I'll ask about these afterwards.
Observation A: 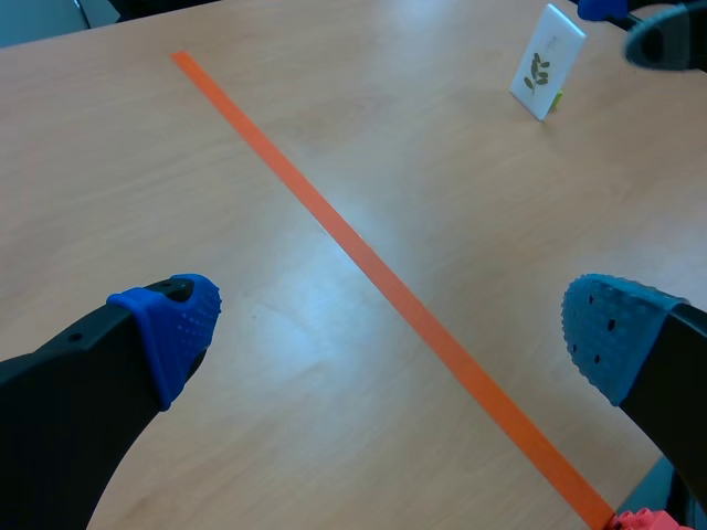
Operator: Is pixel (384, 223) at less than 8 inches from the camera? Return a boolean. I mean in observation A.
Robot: False
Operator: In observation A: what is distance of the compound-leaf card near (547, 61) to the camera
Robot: 17.5 inches.
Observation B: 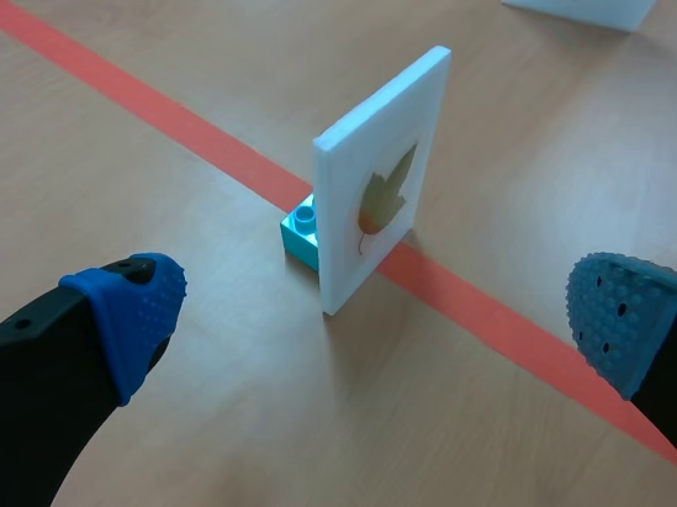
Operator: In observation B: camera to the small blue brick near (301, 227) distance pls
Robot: 7.5 inches.
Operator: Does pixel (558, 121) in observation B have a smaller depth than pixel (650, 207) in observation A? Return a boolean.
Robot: True
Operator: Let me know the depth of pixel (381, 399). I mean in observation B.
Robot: 7.0 inches.
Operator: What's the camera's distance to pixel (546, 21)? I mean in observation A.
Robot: 17.2 inches.
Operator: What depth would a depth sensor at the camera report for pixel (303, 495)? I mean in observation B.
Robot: 6.4 inches.
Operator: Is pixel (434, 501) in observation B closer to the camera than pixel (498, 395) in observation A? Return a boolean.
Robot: True
